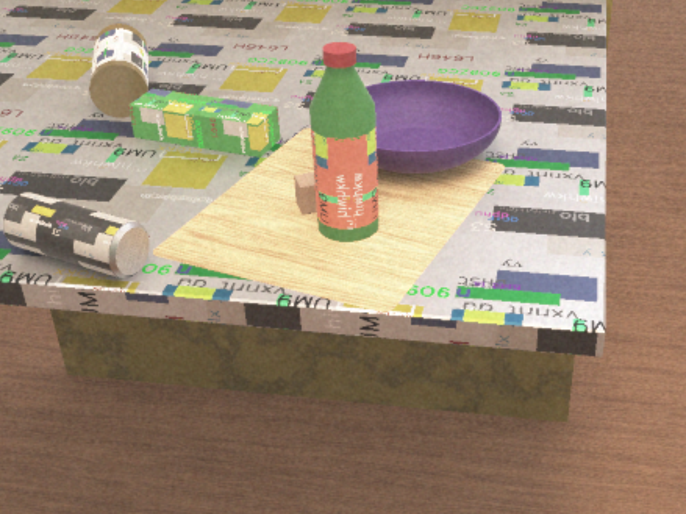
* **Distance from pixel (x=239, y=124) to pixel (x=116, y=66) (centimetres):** 19 cm
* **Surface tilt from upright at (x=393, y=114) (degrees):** 53°
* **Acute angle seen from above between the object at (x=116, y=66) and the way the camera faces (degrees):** 7°
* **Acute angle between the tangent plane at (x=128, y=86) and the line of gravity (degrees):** 0°
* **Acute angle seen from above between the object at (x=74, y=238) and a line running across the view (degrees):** 30°
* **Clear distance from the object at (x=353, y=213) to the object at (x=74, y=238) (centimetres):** 16 cm
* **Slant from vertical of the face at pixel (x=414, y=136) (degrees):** 90°
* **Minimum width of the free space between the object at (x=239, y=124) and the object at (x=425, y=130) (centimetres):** 7 cm
